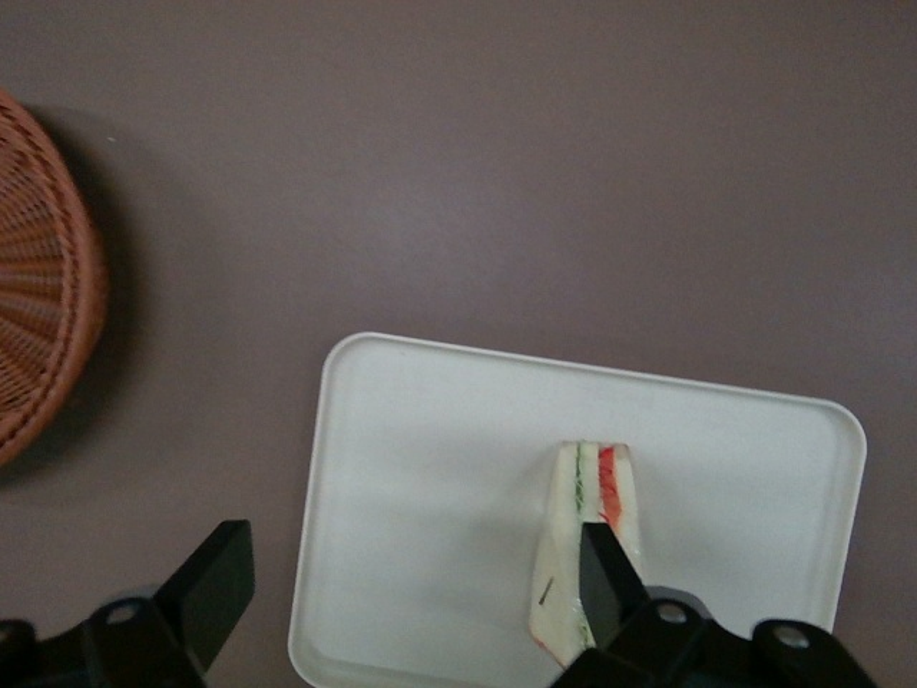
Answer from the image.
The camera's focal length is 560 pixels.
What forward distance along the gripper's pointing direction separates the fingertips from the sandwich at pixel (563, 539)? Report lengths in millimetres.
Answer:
About 200 millimetres along the axis.
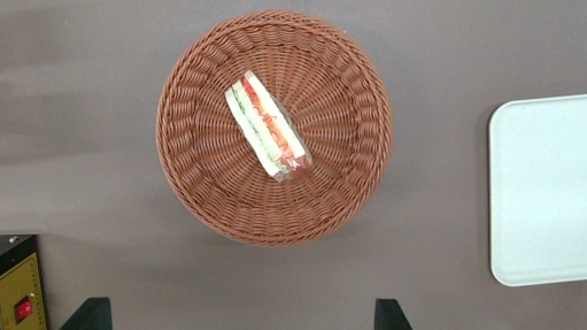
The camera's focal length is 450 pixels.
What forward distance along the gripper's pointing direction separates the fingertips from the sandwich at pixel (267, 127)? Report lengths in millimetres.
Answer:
About 355 millimetres along the axis.
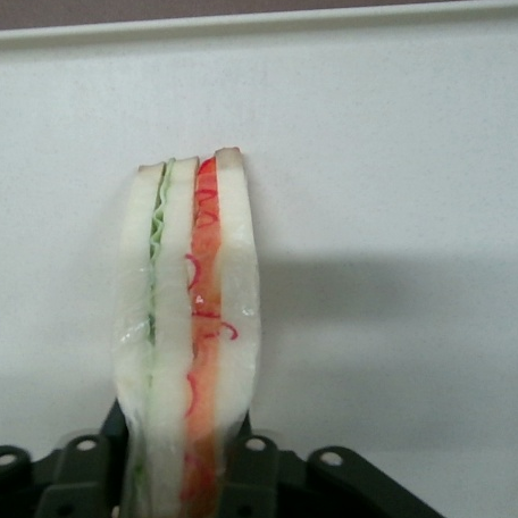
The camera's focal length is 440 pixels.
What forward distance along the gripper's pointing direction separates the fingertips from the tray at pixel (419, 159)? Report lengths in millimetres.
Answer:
About 49 millimetres along the axis.
